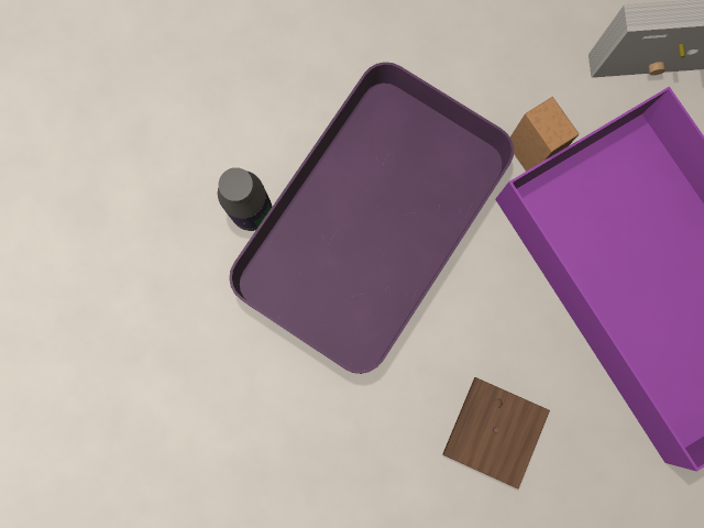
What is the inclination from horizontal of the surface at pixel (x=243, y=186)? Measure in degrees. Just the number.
0
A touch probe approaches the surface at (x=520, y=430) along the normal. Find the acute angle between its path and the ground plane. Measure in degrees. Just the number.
90
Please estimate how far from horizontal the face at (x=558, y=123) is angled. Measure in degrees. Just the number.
0
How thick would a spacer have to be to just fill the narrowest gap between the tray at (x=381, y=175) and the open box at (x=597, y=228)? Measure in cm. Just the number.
0.7
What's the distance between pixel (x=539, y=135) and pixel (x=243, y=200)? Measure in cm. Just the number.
27.2
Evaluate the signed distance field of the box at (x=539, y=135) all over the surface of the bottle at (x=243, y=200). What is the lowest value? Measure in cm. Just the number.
24.6
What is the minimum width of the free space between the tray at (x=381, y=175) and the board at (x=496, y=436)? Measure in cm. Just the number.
8.4
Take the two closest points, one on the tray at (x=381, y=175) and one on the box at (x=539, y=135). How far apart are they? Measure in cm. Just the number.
1.1
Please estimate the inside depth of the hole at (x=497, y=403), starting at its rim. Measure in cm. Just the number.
0.6
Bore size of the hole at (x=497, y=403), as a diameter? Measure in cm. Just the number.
0.9
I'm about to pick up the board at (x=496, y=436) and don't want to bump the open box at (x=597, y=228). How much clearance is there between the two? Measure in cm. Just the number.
6.9
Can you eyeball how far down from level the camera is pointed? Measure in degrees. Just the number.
81
